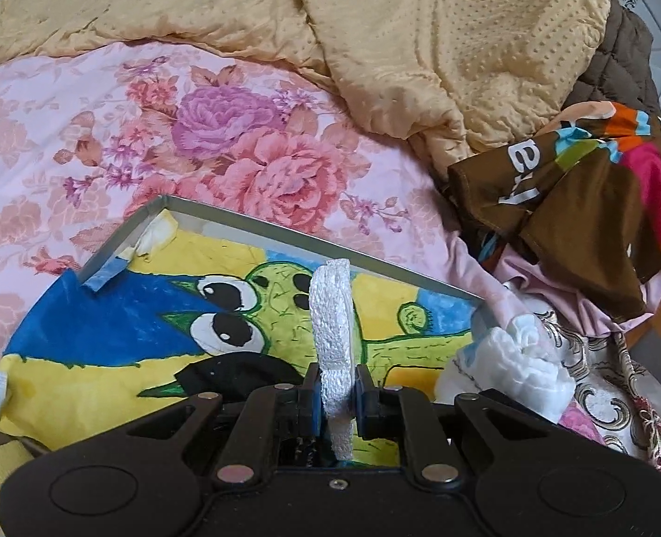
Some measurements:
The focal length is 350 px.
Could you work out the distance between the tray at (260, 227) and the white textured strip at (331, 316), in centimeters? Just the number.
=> 22.2
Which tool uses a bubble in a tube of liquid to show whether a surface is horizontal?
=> A spirit level
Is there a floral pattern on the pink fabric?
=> Yes, there is
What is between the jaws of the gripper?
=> A white, textured strip
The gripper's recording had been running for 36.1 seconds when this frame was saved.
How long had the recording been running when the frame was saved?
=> The recording had been running for 36.1 seconds.
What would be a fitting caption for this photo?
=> Gripper at work over a cartoon painting
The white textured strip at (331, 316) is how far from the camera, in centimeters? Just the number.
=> 11.9
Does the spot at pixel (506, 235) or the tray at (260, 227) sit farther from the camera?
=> spot at pixel (506, 235)
